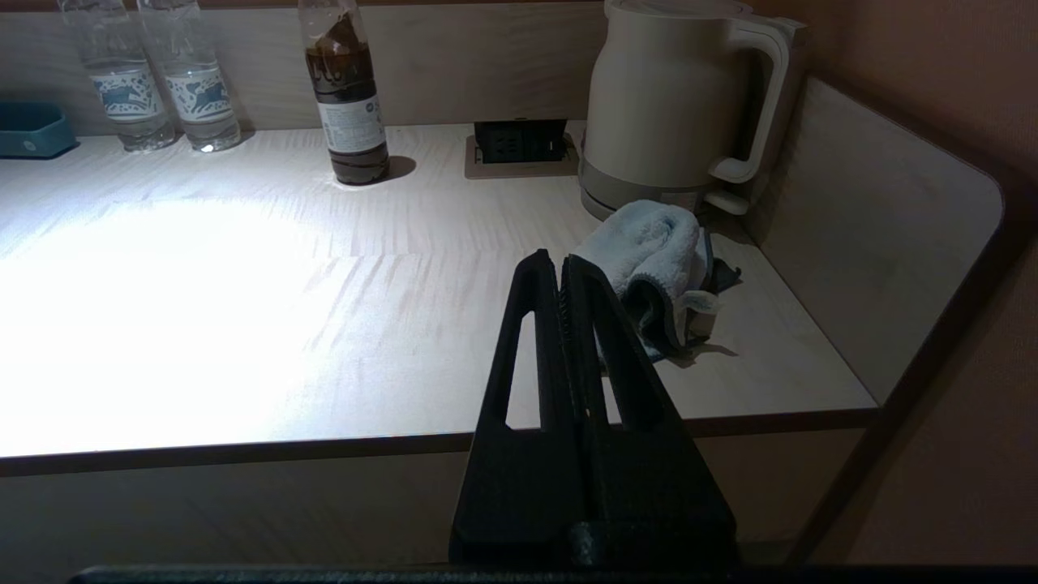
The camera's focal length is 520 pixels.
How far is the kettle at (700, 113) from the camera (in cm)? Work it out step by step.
Actual size ≈ 17.0 cm
Endpoints: (589, 98), (784, 125)
Size in the image = √((784 - 589)² + (125 - 98)²) = 197 px
Depth = focal length × actual size / size in the image = 520 × 17.0 / 197 = 44.9 cm
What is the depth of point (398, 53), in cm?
66.4
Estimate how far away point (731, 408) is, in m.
0.331
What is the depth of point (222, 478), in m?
0.326
